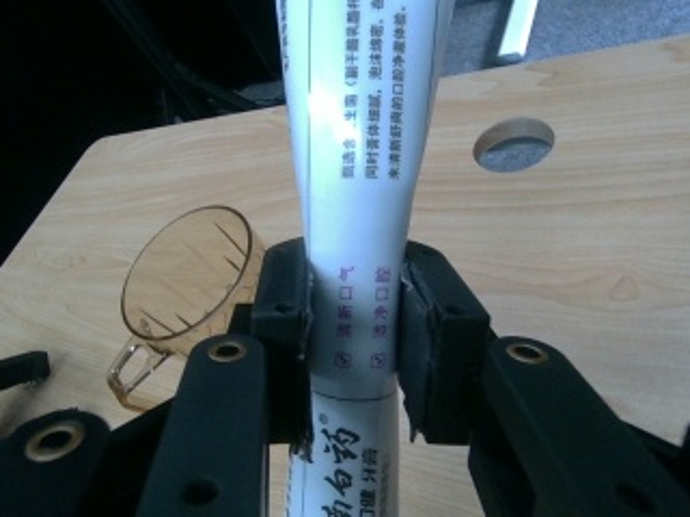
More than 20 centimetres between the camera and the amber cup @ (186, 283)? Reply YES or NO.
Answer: YES.
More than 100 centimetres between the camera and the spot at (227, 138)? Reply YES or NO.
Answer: NO.
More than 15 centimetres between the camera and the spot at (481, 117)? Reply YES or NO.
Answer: YES.
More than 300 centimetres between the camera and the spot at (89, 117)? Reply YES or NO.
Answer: NO.
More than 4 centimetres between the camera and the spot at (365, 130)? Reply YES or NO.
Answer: YES.
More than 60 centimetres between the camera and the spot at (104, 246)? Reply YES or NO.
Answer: NO.
